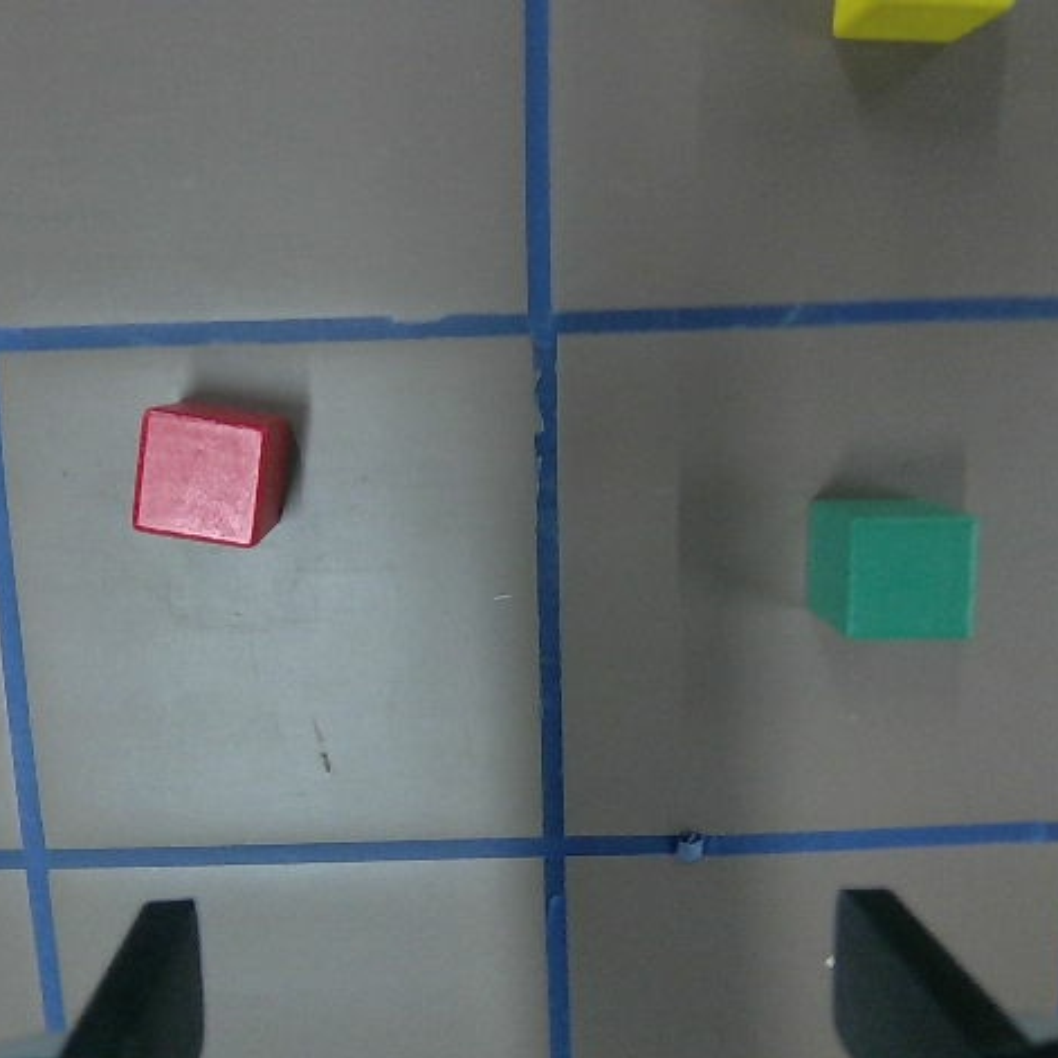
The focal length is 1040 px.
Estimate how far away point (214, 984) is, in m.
0.50
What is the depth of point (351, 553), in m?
0.46
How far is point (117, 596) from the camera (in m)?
0.46
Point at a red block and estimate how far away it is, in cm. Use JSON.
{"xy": [214, 461], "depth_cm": 39.6}
